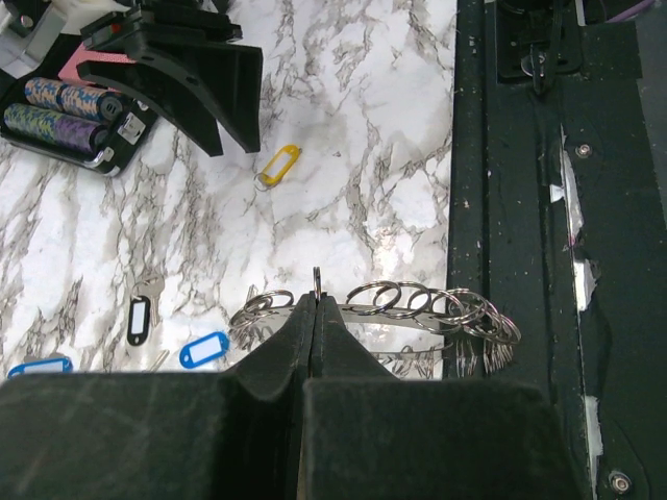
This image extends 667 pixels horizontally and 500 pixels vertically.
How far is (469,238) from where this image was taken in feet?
1.098

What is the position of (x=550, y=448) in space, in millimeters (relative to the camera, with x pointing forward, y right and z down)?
(31, 16, 15)

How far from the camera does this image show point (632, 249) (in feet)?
0.961

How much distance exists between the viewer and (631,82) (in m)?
0.341

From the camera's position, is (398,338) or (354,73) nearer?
(398,338)

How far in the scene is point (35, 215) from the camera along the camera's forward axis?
19.37 inches

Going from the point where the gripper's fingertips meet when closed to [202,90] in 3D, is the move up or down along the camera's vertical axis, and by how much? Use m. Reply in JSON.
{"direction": "up", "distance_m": 0.136}

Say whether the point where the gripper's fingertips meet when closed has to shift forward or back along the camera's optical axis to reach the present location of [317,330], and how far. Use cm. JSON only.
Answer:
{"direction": "back", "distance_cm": 4.1}

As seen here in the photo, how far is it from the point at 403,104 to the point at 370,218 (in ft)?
0.415

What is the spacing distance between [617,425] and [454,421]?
0.298m

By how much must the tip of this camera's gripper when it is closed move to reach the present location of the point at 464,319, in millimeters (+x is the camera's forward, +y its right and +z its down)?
(159, 103, 30)

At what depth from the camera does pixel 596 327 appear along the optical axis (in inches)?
11.06

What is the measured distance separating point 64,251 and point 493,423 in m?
0.530

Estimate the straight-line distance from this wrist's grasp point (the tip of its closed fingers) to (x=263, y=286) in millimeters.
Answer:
227

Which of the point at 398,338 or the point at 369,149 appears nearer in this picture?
the point at 398,338

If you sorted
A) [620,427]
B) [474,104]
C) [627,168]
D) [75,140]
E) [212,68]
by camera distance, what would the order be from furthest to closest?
[75,140] > [474,104] > [627,168] > [212,68] > [620,427]

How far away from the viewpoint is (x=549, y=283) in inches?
11.90

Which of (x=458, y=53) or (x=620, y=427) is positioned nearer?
(x=620, y=427)

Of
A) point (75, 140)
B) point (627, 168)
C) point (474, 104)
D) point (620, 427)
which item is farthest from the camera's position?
point (75, 140)

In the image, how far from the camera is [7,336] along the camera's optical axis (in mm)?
430

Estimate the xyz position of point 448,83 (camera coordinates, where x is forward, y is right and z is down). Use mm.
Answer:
(396, 109, -167)

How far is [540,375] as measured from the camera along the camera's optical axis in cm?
28.2

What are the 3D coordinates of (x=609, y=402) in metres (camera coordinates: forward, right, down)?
(0.263, 0.178, 0.096)

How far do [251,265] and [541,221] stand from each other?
0.251 m

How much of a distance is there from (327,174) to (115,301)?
0.249 m

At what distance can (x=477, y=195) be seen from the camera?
348 millimetres

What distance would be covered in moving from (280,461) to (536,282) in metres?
0.293
